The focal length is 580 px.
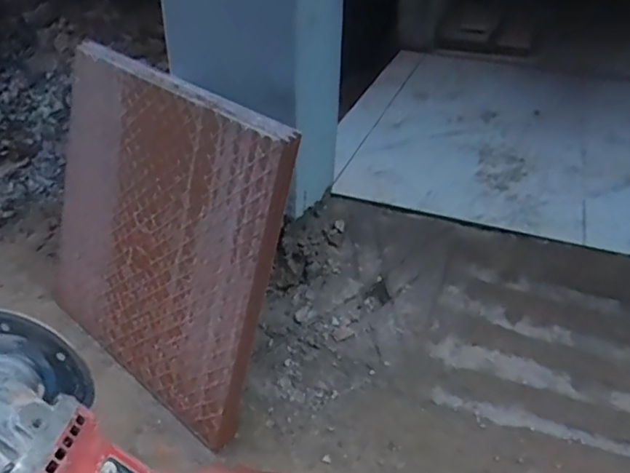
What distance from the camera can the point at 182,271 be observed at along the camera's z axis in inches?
34.48

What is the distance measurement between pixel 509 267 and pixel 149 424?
68.0 centimetres

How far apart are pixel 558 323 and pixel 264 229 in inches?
22.03

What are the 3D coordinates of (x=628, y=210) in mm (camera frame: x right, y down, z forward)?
(649, -54, 1195)

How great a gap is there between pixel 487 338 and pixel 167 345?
53.1 centimetres

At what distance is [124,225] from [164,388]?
0.907 feet

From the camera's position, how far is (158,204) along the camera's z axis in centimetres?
88.7

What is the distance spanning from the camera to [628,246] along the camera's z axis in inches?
42.82

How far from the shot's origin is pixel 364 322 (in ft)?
3.341

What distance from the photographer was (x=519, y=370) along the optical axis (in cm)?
94.4

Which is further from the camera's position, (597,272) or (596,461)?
(597,272)

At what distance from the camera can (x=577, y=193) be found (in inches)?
49.27

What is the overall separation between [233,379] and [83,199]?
438 mm

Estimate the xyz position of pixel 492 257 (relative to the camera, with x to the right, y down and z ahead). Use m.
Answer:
(0.330, 0.038, 1.071)

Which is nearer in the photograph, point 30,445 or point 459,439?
point 30,445

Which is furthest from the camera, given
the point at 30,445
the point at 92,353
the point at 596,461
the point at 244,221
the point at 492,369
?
the point at 92,353

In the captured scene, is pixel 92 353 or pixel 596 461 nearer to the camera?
pixel 596 461

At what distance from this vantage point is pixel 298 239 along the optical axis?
97.7 cm

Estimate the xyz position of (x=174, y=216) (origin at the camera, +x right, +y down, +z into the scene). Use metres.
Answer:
(-0.212, -0.030, 0.867)

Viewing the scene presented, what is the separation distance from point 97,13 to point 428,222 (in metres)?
1.427

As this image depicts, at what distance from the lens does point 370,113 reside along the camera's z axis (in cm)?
158.4

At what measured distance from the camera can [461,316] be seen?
100.2cm

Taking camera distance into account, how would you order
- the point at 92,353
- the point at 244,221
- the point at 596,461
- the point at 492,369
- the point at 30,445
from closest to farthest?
1. the point at 30,445
2. the point at 244,221
3. the point at 596,461
4. the point at 492,369
5. the point at 92,353
